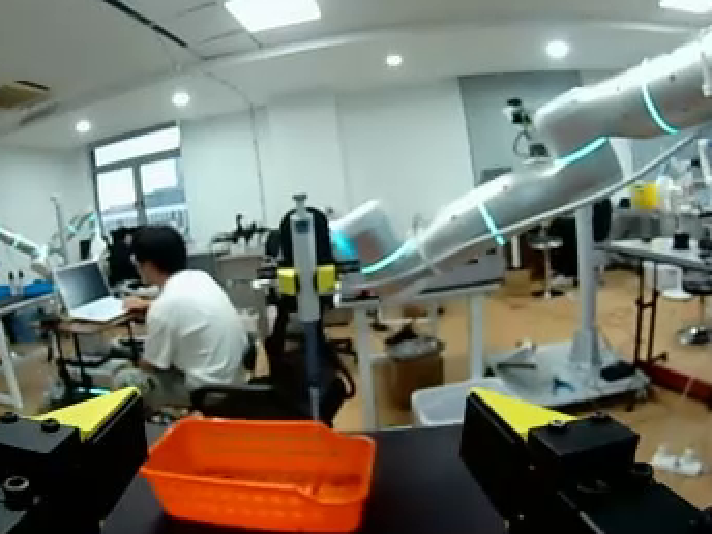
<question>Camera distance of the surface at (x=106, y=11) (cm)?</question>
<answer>I'd say 216.9 cm.</answer>
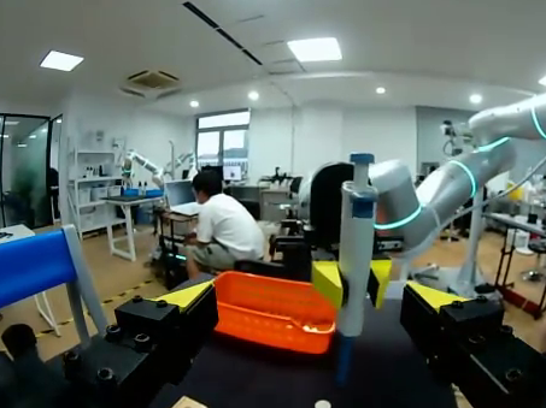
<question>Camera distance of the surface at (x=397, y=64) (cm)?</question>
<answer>I'd say 290.4 cm.</answer>
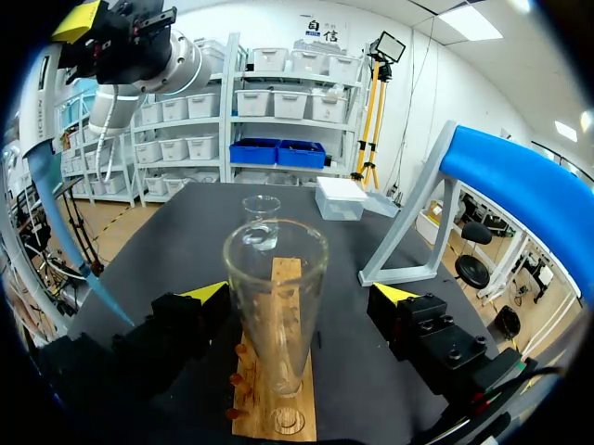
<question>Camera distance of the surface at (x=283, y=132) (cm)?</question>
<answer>I'd say 206.4 cm.</answer>
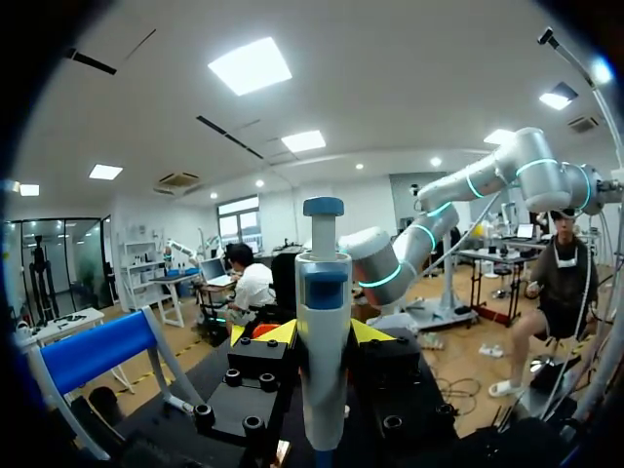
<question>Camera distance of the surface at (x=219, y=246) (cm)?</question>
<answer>I'd say 329.8 cm.</answer>
